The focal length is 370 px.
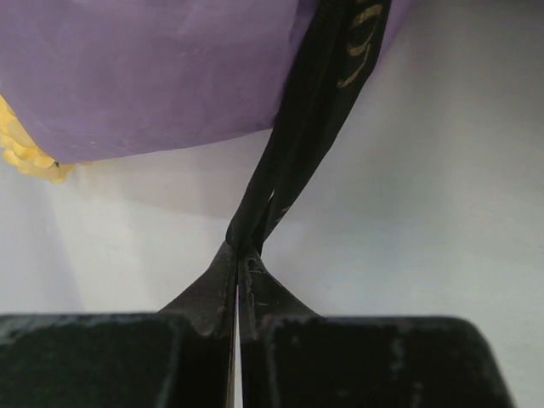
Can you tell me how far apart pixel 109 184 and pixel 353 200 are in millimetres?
207

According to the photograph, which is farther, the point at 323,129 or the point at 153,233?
the point at 153,233

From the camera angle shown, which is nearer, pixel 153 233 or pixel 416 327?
pixel 416 327

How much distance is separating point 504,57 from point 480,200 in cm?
4.0

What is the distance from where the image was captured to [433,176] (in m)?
0.12

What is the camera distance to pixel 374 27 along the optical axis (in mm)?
108

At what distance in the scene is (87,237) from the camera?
341 millimetres

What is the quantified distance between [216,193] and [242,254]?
0.239 ft

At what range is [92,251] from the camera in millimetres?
346

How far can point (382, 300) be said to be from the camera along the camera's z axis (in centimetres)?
14.7

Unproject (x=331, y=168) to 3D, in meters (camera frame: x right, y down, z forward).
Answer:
(0.022, -0.014, 0.144)

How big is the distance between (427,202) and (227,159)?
94mm

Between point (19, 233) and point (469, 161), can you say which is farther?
point (19, 233)

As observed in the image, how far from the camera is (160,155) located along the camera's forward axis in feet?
0.71

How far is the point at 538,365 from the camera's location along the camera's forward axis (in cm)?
11.8

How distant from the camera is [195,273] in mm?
231

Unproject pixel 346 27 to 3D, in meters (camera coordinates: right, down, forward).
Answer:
(0.021, -0.051, 0.107)
